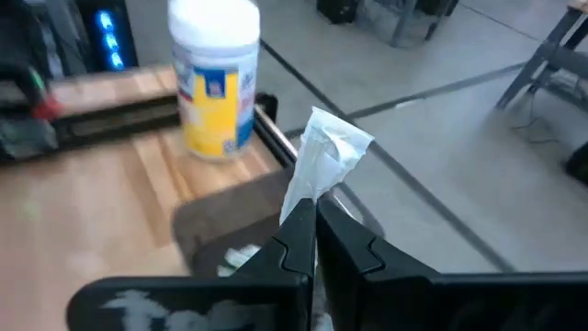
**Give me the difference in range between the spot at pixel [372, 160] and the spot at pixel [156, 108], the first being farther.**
128.7 cm

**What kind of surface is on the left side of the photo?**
A light wooden tabletop

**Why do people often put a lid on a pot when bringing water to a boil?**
A lid traps heat and steam, so the water boils sooner.

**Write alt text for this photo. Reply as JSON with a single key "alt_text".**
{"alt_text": "A black gripper in front of a crumpled white item, with a wooden table and a white, yellow and blue tub behind it."}

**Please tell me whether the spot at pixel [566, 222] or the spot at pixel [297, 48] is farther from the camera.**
the spot at pixel [297, 48]

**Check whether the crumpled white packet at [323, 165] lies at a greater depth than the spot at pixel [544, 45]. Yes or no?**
no

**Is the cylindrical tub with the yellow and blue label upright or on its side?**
Upright

